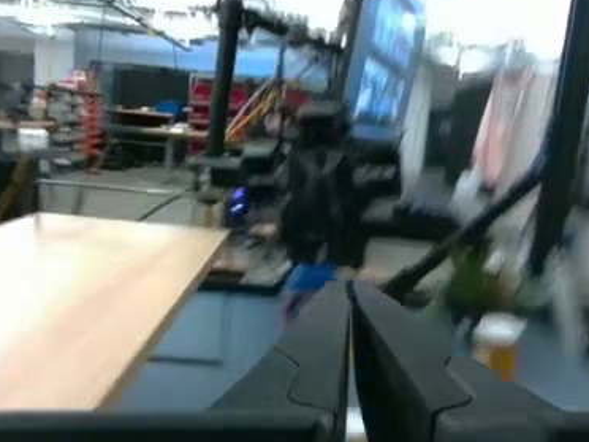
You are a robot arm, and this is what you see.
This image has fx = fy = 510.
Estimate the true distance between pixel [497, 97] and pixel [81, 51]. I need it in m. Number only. 3.05
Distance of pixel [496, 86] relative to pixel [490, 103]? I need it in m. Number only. 0.11
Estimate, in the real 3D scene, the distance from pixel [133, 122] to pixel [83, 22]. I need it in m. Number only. 0.83
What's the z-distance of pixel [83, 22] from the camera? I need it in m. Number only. 3.90
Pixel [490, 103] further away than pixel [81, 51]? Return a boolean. False
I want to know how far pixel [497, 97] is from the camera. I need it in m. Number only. 3.05
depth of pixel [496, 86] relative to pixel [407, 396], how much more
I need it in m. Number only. 2.96
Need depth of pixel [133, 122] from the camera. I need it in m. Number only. 4.00
